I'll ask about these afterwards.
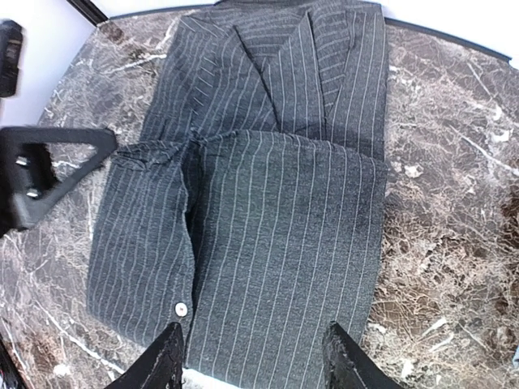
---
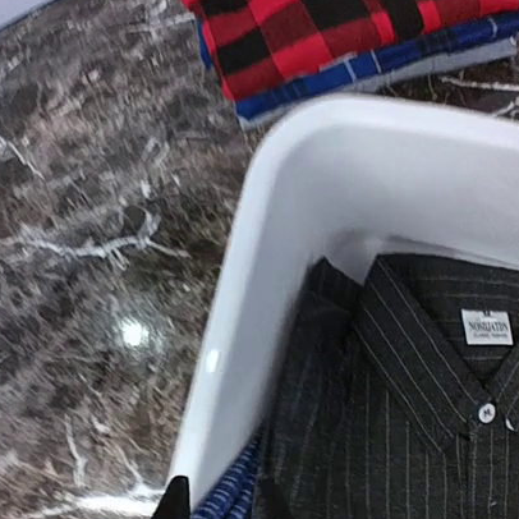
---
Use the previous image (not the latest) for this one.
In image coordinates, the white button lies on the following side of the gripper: left.
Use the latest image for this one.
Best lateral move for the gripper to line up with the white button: right.
